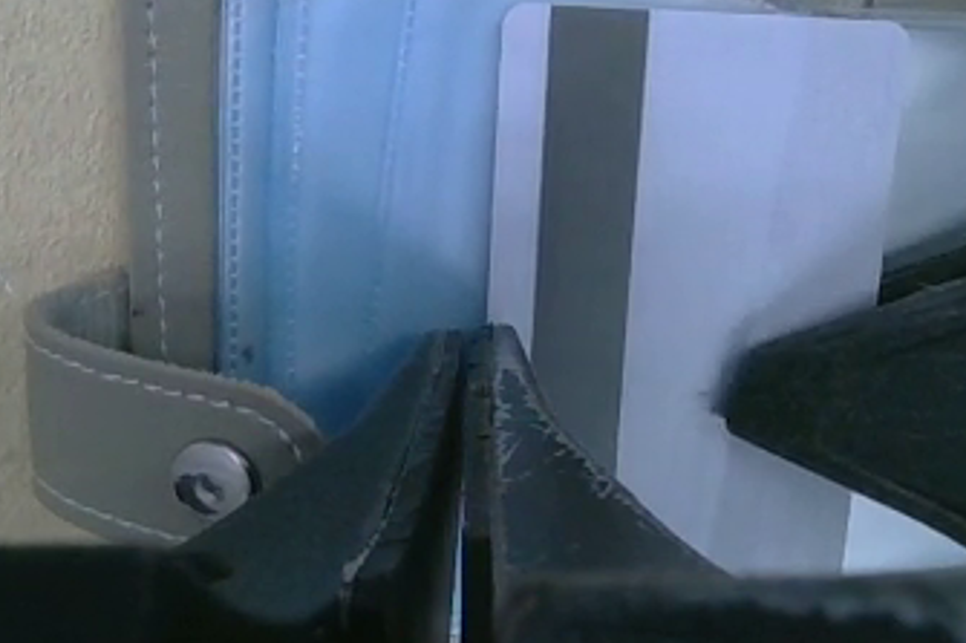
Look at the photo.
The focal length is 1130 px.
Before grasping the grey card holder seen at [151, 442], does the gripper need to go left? yes
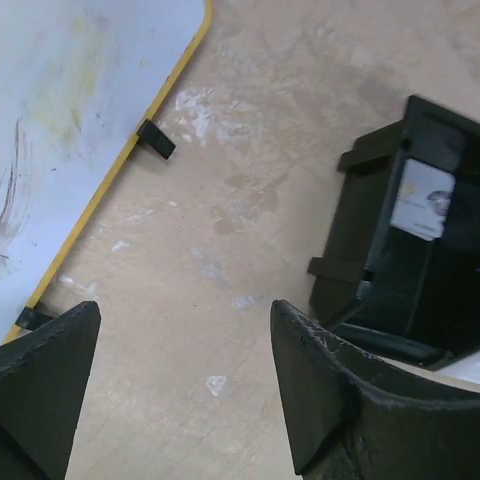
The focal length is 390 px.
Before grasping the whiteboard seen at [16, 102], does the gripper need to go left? yes
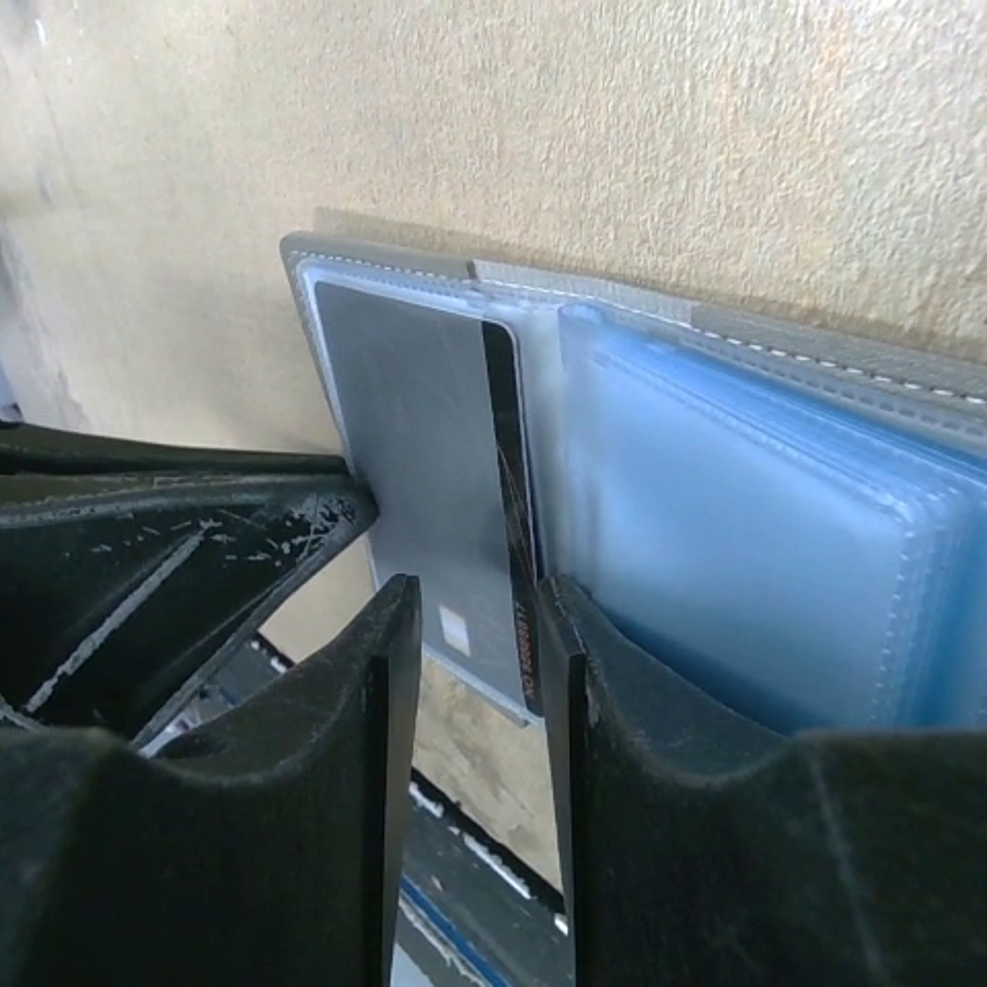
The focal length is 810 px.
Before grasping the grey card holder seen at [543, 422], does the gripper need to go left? no
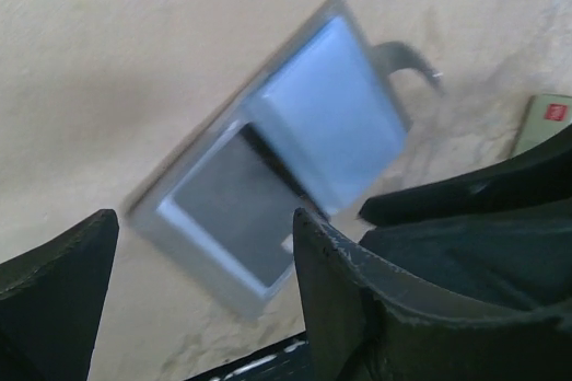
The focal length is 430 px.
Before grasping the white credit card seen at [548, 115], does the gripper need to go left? no
